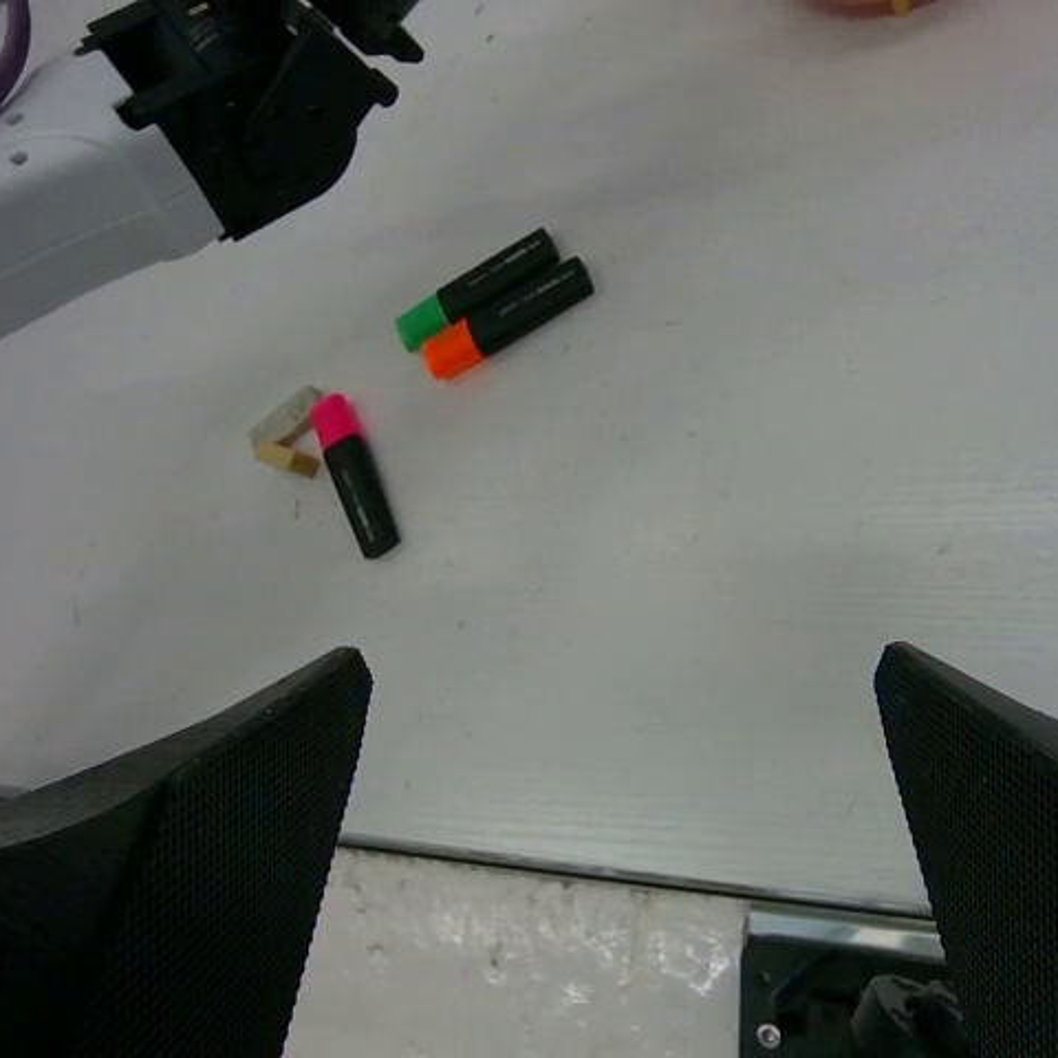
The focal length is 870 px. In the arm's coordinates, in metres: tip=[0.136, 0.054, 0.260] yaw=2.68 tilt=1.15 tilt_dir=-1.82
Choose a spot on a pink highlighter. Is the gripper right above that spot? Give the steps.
Pink highlighter: pixel (355, 474)
Going straight down, the gripper lands at: (871, 704)
Offset right in the picture ≈ -0.280 m
Offset up in the picture ≈ 0.134 m
Picture right, in the arm's axes = (cos(yaw), sin(yaw)) = (cos(2.68), sin(2.68)) = (-0.895, 0.445)
Picture up, in the arm's axes = (-sin(yaw), cos(yaw)) = (-0.445, -0.895)
Move = offset right * picture right + offset up * picture up = -0.280 * (-0.895, 0.445) + 0.134 * (-0.445, -0.895) = (0.191, -0.245) m
Goal = tip + move = (0.136, 0.054) + (0.191, -0.245) = (0.327, -0.191) m
Distance to move = sqrt(0.191^2 + (-0.245)^2) = 0.311 m
Lined up (within 0.02 m)? 0.311 >= 0.02, so no
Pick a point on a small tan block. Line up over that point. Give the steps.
Small tan block: pixel (289, 435)
Going straight down, the gripper lands at: (871, 704)
Offset right in the picture ≈ -0.340 m
Offset up in the picture ≈ 0.169 m
Picture right, in the arm's axes = (cos(yaw), sin(yaw)) = (cos(2.68), sin(2.68)) = (-0.895, 0.445)
Picture up, in the arm's axes = (-sin(yaw), cos(yaw)) = (-0.445, -0.895)
Move = offset right * picture right + offset up * picture up = -0.340 * (-0.895, 0.445) + 0.169 * (-0.445, -0.895) = (0.229, -0.303) m
Goal = tip + move = (0.136, 0.054) + (0.229, -0.303) = (0.365, -0.249) m
Distance to move = sqrt(0.229^2 + (-0.303)^2) = 0.380 m
Lined up to begin with (within 0.02 m)? 0.380 >= 0.02, so no
